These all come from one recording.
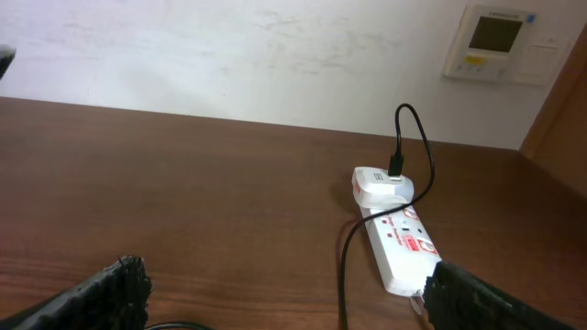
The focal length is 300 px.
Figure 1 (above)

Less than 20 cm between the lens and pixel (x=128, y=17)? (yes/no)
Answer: No
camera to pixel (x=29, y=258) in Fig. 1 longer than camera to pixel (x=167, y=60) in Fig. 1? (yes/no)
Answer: No
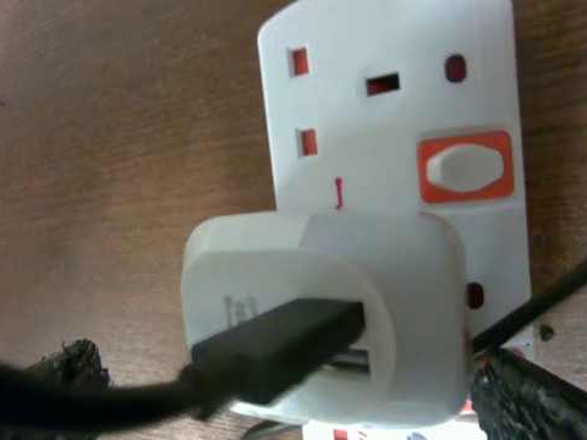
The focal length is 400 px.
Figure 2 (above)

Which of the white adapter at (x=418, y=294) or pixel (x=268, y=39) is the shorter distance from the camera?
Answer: white adapter at (x=418, y=294)
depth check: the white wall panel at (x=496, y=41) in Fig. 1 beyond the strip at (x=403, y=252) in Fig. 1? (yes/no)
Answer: Yes
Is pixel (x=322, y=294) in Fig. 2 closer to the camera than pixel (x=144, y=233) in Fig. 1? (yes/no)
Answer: Yes
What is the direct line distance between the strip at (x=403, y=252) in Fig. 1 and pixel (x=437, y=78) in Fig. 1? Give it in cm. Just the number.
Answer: 41.5
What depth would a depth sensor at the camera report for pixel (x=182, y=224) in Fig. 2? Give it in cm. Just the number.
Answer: 17.1
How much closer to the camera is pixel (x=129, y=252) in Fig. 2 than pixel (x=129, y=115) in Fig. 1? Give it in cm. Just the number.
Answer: 38.7
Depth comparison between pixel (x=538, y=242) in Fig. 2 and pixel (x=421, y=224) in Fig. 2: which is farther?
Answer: pixel (x=538, y=242) in Fig. 2
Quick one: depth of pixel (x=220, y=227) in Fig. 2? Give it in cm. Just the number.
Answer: 9.2
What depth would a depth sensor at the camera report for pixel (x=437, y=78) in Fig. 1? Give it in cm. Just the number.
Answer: 58.0
